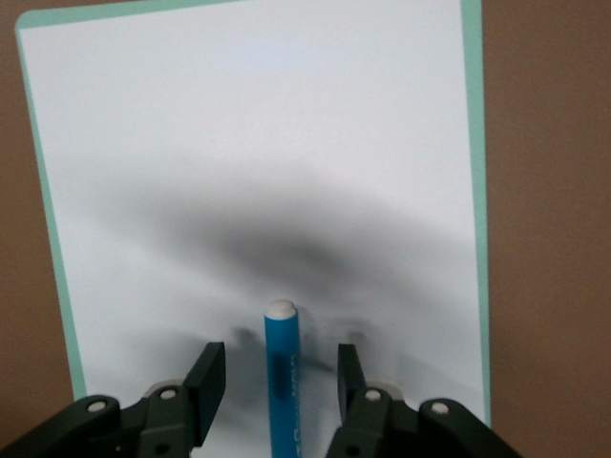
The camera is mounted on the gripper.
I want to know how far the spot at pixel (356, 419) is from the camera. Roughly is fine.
That's 101mm.
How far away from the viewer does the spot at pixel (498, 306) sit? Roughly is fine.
Maybe 186mm.
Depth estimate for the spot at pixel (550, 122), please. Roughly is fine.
The spot at pixel (550, 122) sits about 176mm away.
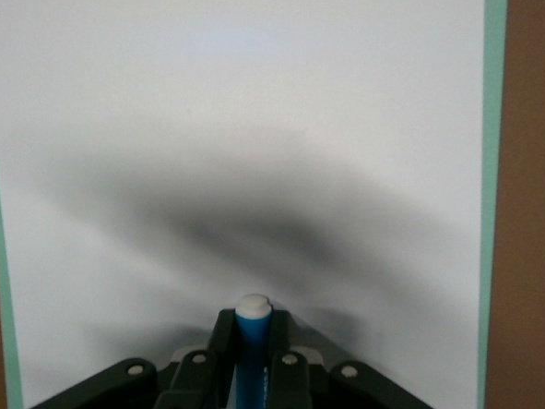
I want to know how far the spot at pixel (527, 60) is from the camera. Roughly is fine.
That's 145mm.
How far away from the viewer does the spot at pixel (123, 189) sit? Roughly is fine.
Maybe 156mm.
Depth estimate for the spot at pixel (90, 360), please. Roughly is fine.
The spot at pixel (90, 360) sits about 164mm away.
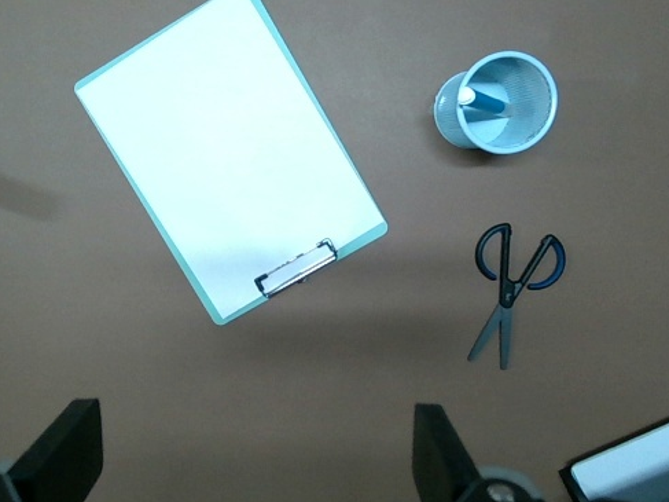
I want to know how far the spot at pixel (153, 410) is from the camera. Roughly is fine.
That's 611mm.
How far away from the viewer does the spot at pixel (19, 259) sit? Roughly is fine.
Maybe 575mm.
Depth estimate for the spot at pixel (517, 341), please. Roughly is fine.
The spot at pixel (517, 341) sits about 614mm away.
